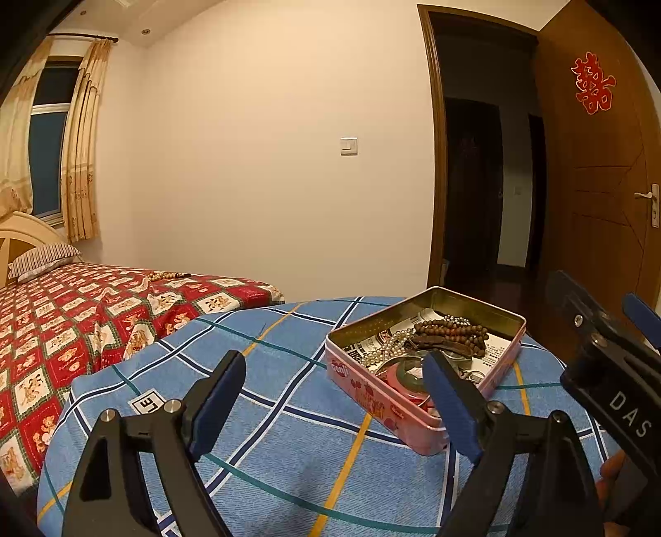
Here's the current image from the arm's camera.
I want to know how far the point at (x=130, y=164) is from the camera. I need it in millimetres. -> 1530 mm
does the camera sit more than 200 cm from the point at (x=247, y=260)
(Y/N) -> N
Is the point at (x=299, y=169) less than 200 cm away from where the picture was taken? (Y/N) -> Y
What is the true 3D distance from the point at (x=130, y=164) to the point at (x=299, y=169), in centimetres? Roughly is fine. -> 169 cm
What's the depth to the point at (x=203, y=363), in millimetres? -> 264 mm
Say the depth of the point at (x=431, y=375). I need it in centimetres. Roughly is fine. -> 10 cm
